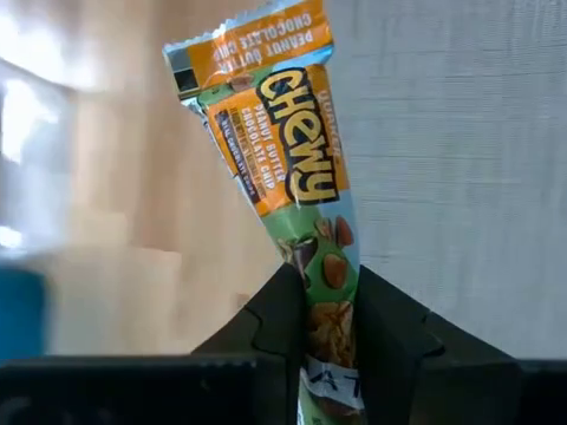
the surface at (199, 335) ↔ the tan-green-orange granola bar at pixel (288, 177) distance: 207 mm
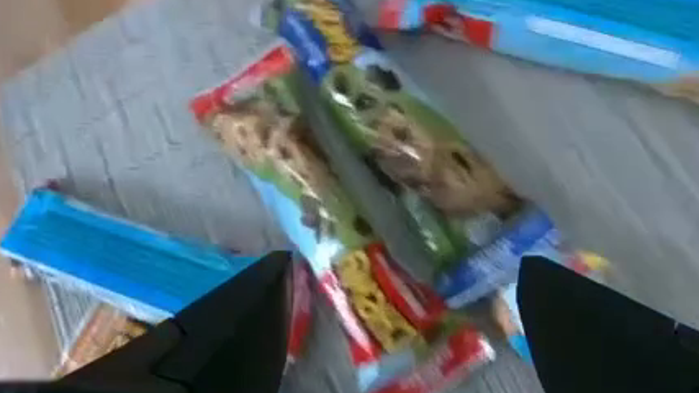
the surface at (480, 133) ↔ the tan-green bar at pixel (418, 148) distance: 27 mm
